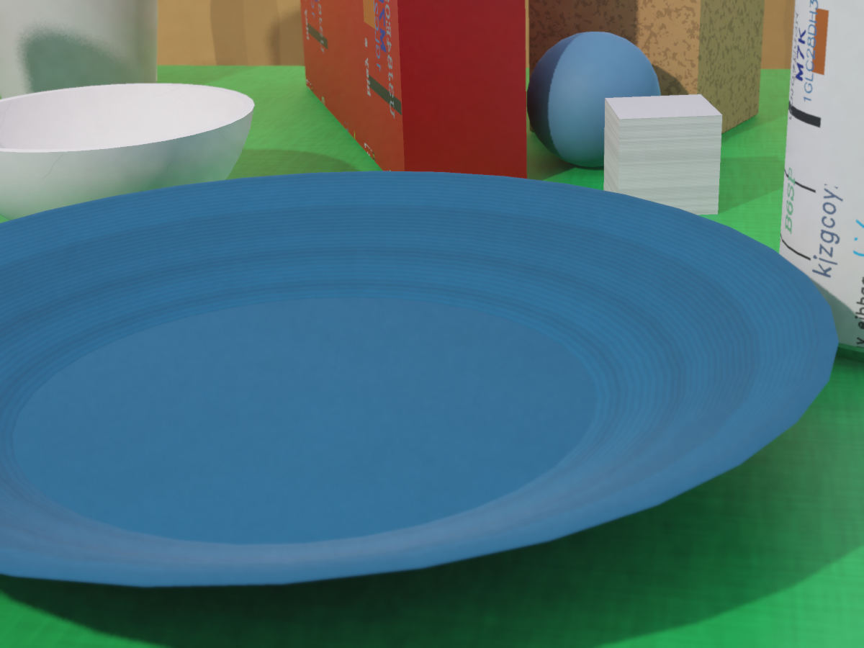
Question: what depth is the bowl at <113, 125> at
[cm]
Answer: Depth: 41.9cm.

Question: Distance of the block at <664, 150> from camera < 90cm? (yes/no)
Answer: Yes.

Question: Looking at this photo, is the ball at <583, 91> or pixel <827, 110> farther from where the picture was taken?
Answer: The ball at <583, 91>, by depth.

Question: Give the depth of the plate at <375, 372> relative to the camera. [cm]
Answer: Around 27.0cm.

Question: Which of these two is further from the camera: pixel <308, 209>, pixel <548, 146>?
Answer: I'd go with pixel <548, 146>.

